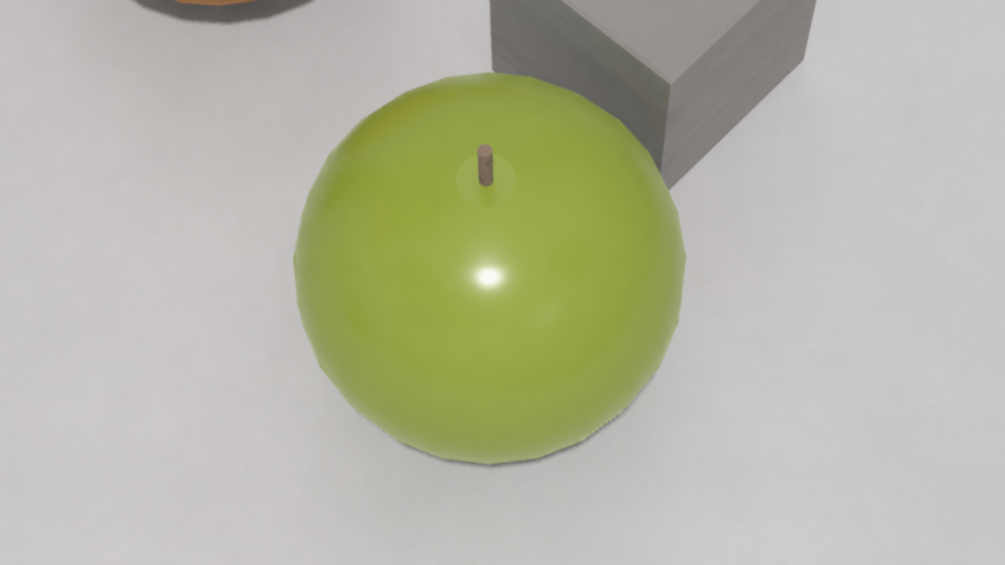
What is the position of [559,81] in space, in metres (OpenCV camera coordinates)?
(0.012, -0.041, 0.422)

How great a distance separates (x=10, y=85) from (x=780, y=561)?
0.626 feet

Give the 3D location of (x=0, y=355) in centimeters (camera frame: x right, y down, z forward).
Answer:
(-10.1, 1.5, 41.5)

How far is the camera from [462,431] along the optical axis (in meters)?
0.36

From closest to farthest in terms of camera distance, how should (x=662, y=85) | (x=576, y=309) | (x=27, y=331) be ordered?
(x=576, y=309) → (x=662, y=85) → (x=27, y=331)

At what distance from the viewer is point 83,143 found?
0.44 m

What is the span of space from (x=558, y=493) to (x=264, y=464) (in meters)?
0.06

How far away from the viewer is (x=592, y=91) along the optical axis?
1.357ft

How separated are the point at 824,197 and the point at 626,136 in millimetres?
71

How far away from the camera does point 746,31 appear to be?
40.1 cm

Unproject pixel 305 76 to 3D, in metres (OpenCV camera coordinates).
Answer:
(-0.042, -0.044, 0.443)

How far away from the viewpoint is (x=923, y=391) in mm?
409

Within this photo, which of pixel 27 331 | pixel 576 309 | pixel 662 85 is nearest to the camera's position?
pixel 576 309

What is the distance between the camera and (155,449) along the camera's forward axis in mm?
406

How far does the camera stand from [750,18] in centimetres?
39.7

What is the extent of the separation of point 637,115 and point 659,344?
5.6 cm

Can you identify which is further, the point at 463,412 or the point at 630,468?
the point at 630,468

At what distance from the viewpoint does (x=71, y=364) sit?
41.4cm

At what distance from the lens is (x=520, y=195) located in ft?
1.16

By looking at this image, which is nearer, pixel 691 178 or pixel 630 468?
pixel 630 468

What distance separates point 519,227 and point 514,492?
0.07 metres

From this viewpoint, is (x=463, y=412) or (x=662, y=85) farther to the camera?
(x=662, y=85)

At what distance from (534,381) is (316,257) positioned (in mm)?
45
